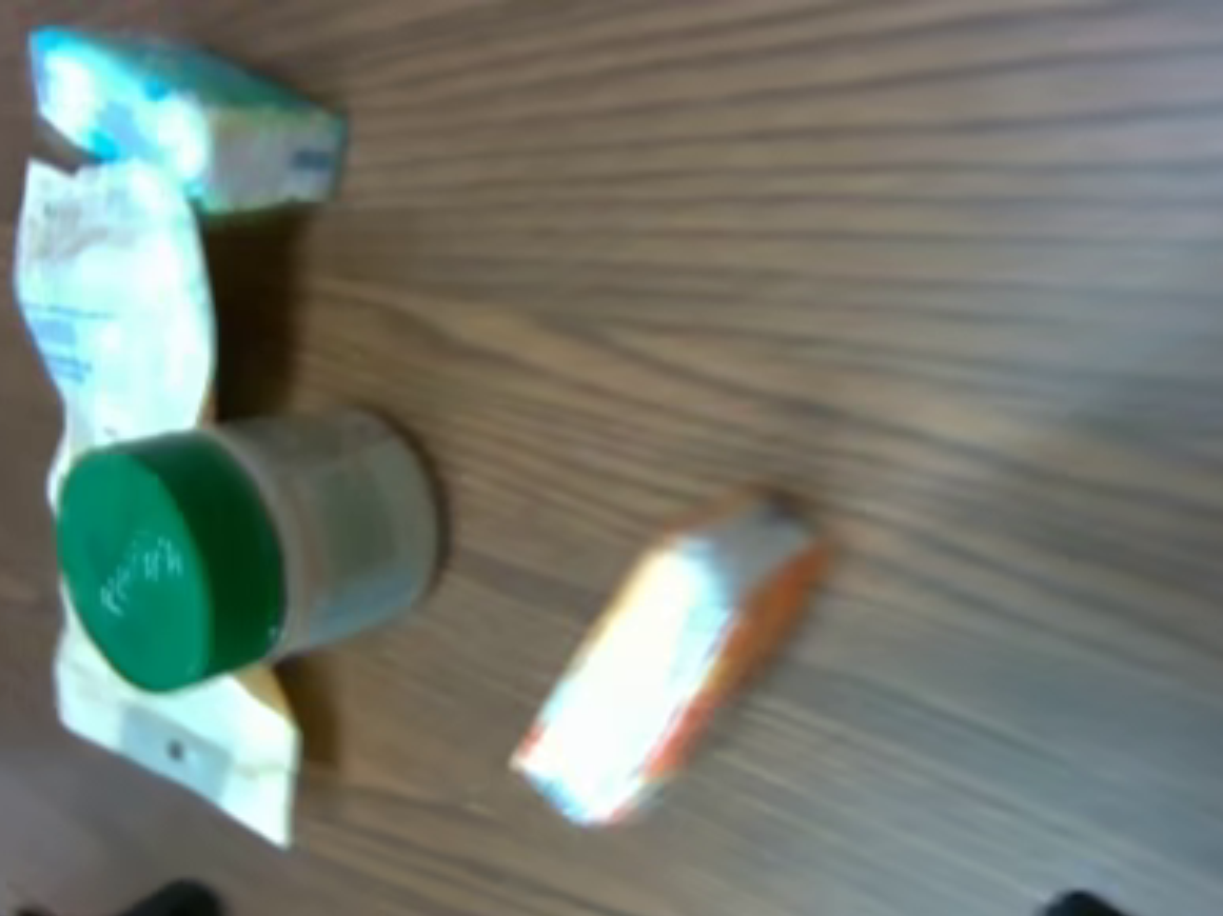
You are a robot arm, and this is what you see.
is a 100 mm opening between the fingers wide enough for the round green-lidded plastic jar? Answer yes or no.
yes
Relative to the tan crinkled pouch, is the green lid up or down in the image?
down
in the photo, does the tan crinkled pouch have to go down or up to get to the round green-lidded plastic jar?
down
